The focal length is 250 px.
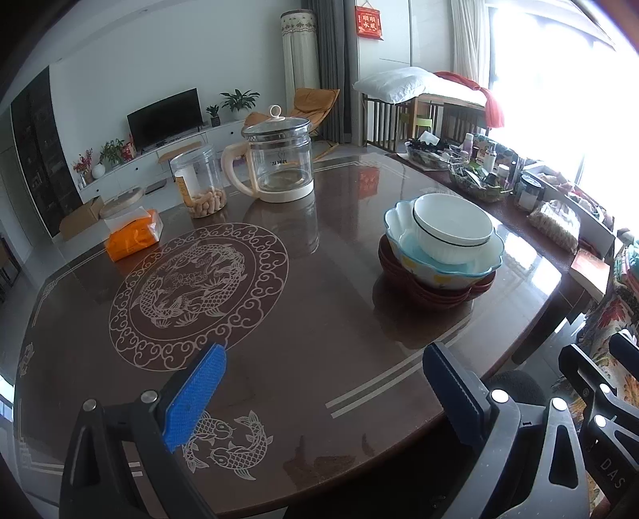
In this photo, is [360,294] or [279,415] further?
[360,294]

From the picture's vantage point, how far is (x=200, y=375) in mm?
86

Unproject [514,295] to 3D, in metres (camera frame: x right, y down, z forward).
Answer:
(0.323, 0.036, 0.320)

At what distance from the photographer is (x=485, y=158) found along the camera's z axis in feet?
2.438

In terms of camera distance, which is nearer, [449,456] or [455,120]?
[449,456]

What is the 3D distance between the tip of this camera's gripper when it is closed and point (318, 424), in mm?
155

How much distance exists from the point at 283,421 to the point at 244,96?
302.9 cm

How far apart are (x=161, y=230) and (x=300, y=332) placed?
45.8cm

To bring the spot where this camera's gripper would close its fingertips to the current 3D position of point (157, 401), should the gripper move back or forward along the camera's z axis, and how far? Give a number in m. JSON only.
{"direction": "back", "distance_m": 0.068}

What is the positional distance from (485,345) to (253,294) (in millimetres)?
342

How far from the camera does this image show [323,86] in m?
2.122

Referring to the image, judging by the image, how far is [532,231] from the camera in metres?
0.552

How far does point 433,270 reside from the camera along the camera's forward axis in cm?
25.6

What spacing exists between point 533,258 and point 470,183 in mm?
378

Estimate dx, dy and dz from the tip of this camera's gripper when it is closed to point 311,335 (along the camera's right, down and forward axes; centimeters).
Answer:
(-1.5, 4.3, 17.4)

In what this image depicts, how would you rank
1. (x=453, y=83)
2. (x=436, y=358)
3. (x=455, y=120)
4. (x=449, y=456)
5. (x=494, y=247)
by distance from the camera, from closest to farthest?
(x=436, y=358) → (x=449, y=456) → (x=494, y=247) → (x=453, y=83) → (x=455, y=120)

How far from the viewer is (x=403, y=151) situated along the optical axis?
2.046 m

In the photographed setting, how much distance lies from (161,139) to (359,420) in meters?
3.119

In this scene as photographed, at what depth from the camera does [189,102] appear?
6.338 feet

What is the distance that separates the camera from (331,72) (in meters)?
1.929

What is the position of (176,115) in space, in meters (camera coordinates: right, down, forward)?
(-1.645, -1.782, 1.957)

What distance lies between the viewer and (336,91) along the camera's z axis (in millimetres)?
1772

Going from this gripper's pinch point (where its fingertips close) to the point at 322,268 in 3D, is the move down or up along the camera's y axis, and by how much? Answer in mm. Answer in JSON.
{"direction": "up", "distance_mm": 44}

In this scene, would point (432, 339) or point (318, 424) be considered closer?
point (318, 424)

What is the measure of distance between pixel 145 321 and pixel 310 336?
0.277 metres

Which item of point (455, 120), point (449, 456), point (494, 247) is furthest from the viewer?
point (455, 120)

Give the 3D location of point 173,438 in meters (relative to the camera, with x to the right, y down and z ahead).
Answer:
(-0.050, 0.055, 0.058)
